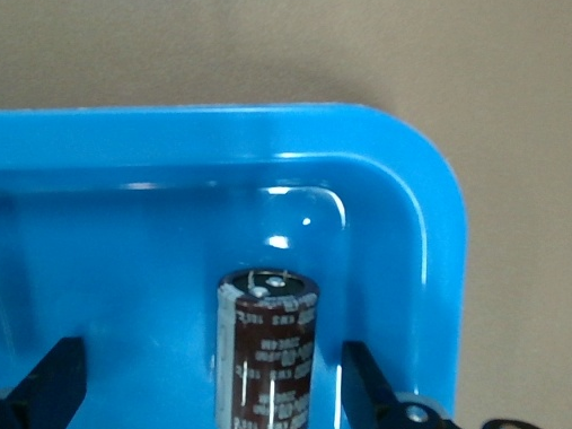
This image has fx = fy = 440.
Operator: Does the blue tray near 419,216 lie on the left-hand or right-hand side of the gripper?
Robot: Easy: right.
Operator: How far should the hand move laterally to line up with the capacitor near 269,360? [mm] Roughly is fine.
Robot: 18 millimeters right, approximately.
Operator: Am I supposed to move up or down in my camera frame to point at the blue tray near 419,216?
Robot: Go up.
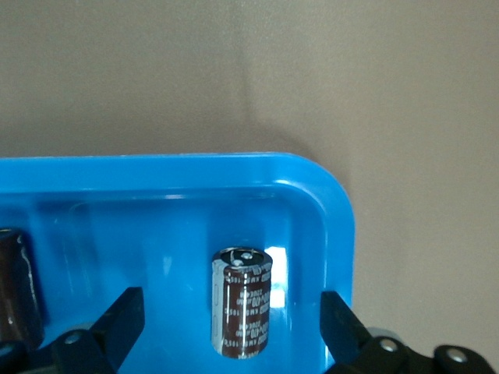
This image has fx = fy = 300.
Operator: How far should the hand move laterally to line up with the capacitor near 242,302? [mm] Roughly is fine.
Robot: 6 millimeters right, approximately.
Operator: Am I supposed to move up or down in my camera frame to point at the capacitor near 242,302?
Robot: Go up.
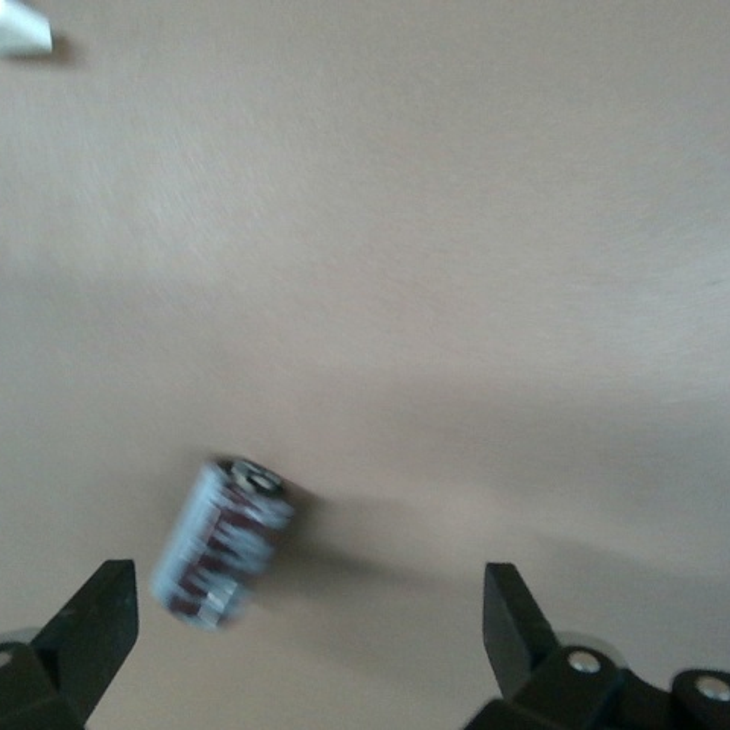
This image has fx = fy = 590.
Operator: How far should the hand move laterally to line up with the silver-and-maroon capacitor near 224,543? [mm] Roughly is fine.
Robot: 27 millimeters left, approximately.
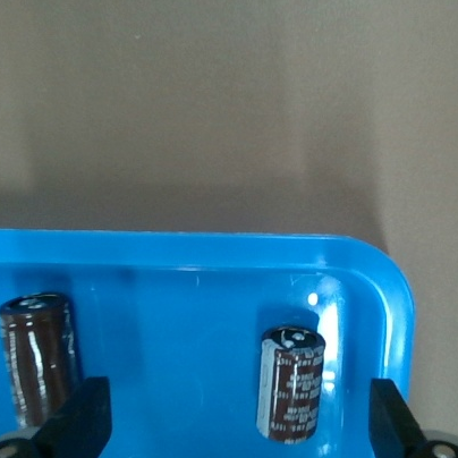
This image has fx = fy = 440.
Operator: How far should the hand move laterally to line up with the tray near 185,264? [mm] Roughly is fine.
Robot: 23 millimeters left, approximately.
